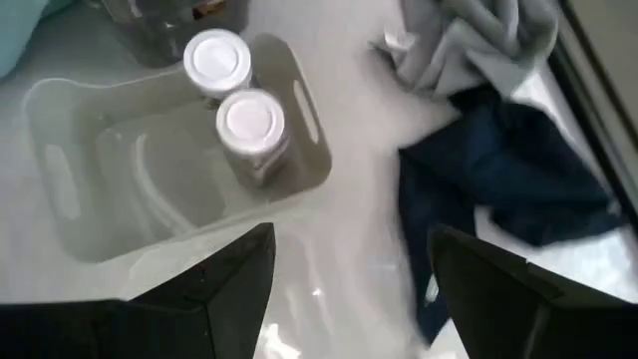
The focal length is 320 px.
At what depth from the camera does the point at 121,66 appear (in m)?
0.32

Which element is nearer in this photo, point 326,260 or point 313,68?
point 326,260

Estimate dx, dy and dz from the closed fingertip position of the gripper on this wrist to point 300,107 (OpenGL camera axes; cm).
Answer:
(-3.2, 8.3, -17.4)

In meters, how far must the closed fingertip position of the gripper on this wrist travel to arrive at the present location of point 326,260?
0.21

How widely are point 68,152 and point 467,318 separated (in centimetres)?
30.8

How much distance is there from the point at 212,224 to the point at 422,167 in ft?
0.69

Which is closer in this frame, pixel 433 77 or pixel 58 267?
pixel 58 267

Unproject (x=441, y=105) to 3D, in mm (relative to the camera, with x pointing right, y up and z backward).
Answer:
(133, 86, -367)

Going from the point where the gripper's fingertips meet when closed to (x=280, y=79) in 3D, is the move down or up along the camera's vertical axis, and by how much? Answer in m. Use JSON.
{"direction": "up", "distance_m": 0.113}

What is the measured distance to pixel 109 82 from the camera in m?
0.31

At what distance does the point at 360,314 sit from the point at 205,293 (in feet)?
0.90

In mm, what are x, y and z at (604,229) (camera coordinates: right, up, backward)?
(312, -55, -356)

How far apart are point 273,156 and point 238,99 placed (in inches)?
1.90

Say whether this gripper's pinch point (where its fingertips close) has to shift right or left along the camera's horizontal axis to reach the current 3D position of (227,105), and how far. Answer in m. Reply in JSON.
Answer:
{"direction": "left", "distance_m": 0.075}

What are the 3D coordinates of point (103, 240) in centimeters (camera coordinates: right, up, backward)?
(-17.8, -4.8, -25.7)

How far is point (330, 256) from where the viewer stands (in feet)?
1.03

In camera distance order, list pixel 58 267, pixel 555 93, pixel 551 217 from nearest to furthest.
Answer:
1. pixel 58 267
2. pixel 551 217
3. pixel 555 93

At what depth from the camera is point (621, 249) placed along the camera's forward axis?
368 mm

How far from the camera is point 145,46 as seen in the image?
27.9 centimetres

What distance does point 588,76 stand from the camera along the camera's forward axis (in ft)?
1.28

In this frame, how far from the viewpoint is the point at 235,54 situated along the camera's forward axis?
221 millimetres

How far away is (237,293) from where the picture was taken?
0.234ft

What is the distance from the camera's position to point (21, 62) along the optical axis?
305 millimetres

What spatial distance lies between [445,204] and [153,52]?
0.31 meters

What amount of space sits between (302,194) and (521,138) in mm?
245

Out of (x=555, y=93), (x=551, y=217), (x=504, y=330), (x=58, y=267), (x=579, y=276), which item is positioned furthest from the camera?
(x=555, y=93)

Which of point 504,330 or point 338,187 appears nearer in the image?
point 504,330
